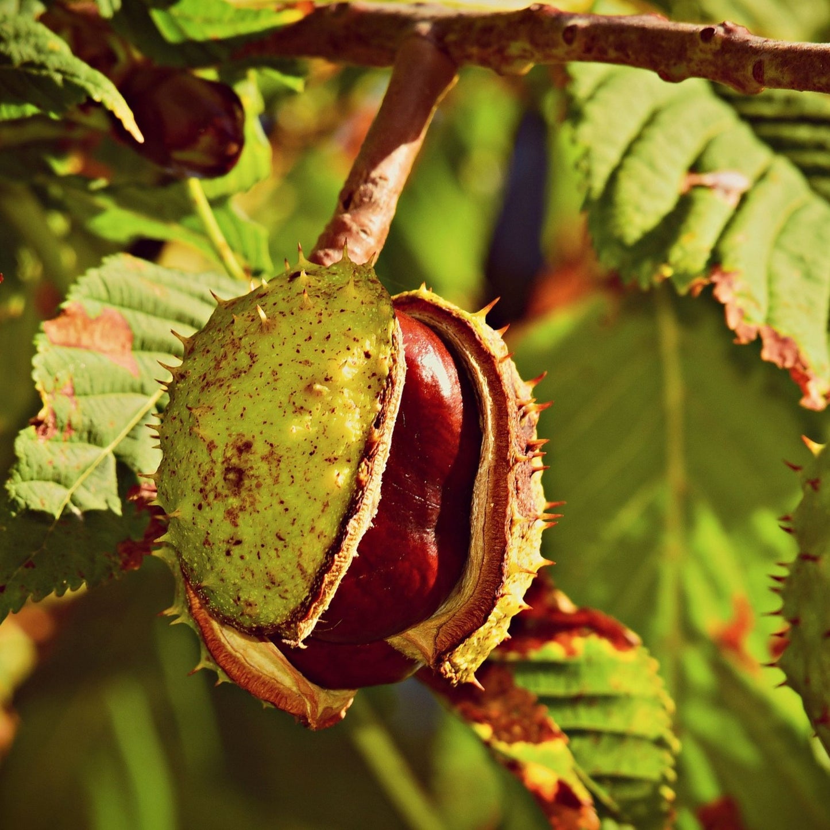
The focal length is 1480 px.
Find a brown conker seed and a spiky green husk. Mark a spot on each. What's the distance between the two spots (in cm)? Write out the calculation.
Brown conker seed: at (413, 501), depth ≈ 18.3 cm
Spiky green husk: at (491, 500), depth ≈ 18.7 cm
Difference across the image ≈ 1.0 cm
Depth difference = 18.7 − 18.3 = 0.4 cm
Straight-line distance = √(difference across the image² + depth difference²) = √(1.0² + 0.4²) = 1.1 cm
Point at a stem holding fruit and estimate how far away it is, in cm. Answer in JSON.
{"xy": [387, 154], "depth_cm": 18.6}
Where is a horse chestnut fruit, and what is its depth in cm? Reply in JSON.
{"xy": [348, 489], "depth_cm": 16.9}
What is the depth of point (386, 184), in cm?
18.4
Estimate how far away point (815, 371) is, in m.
0.212
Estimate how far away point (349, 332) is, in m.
0.173
